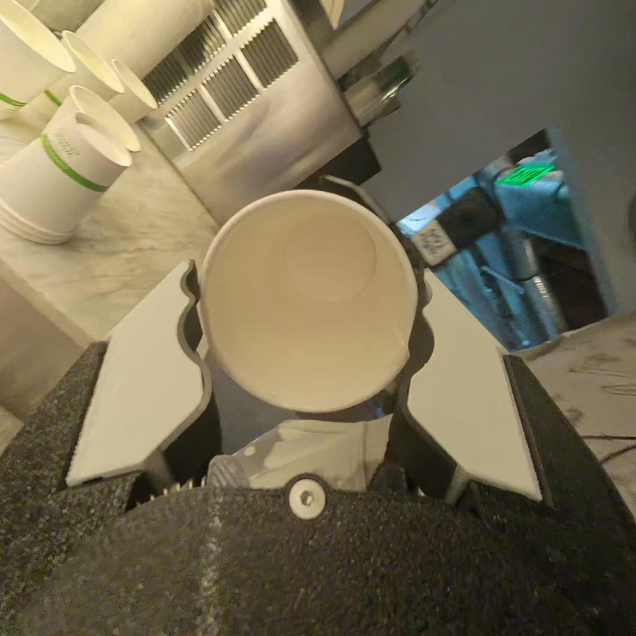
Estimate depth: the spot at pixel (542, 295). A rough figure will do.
Around 156 inches
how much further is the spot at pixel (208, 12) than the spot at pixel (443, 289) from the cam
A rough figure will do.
Around 18 inches
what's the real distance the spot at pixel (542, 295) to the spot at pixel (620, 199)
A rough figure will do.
Around 92 inches
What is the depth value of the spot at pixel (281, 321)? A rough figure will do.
Around 6 inches
